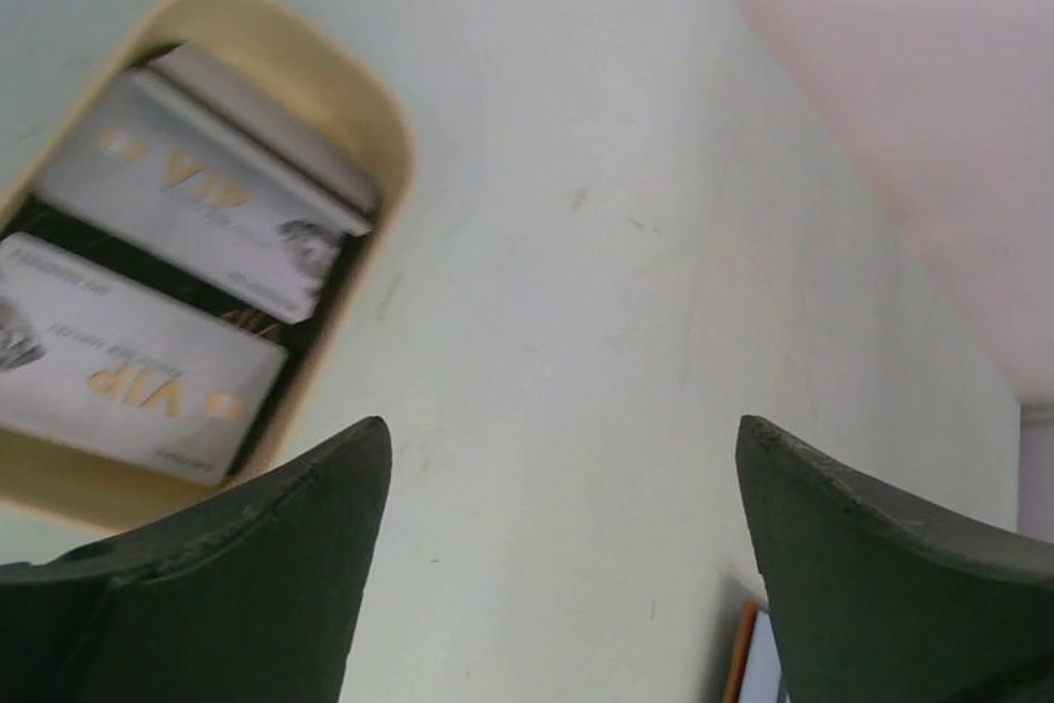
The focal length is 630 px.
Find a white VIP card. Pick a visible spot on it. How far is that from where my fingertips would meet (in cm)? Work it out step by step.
Where the fingertips would meet: pixel (561, 429), depth ≈ 14.9 cm
White VIP card: pixel (88, 365), depth ≈ 19.7 cm
Ahead = object depth - fingertip depth = 19.7 - 14.9 = 4.8 cm
Right of the fingertips ≈ -15.0 cm
Down from the fingertips ≈ -1.4 cm
Straight-line distance = √(ahead² + right² + down²) = √(4.8² + (-15.0)² + (-1.4)²) = 15.8 cm
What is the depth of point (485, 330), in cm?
32.2
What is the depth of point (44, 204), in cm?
18.9
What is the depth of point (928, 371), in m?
0.681
